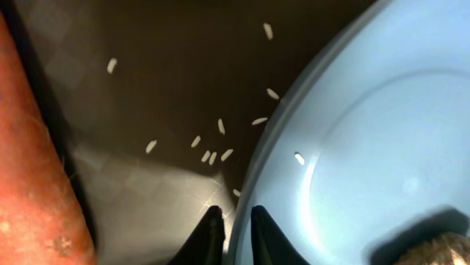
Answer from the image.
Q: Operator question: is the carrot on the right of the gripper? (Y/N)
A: N.
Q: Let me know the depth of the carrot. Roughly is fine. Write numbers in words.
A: Eighty-six millimetres.
